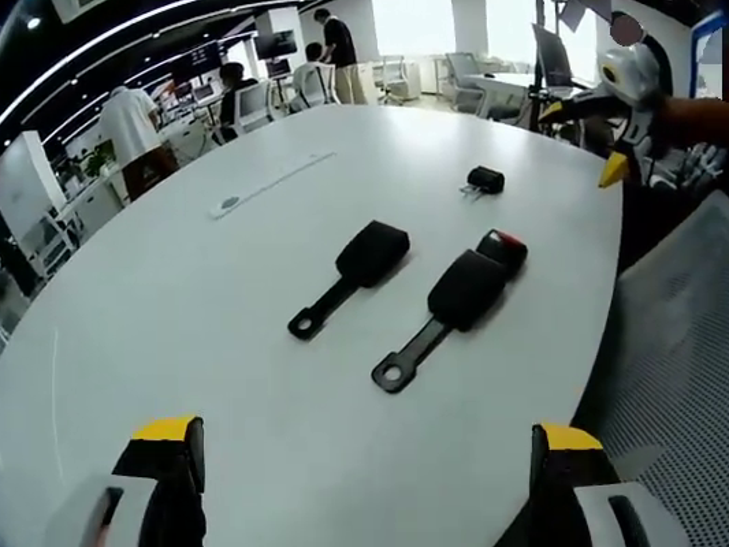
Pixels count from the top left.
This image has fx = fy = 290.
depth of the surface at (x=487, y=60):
114.4 in.
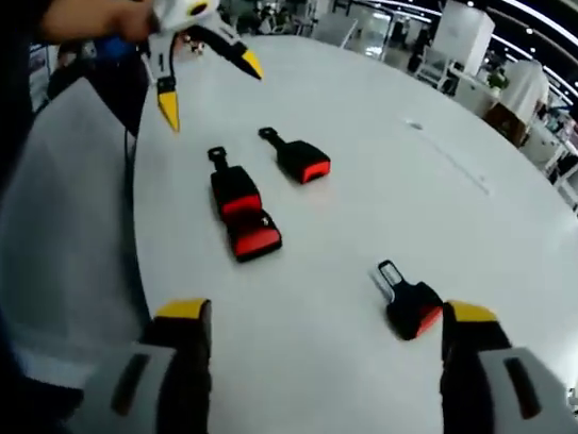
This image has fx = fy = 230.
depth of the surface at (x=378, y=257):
9.4 in.
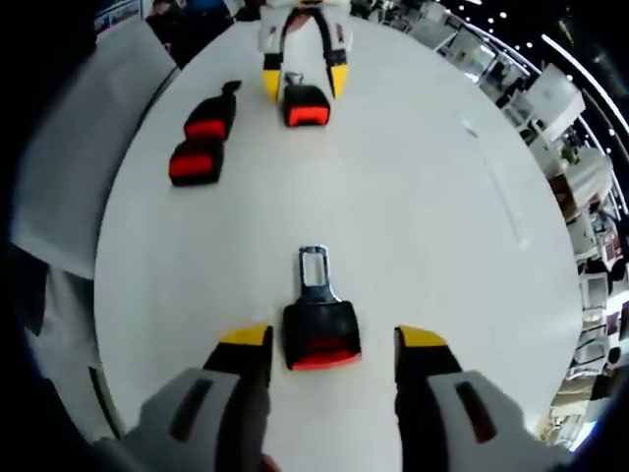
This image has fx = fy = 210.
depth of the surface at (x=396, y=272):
6.8 in.
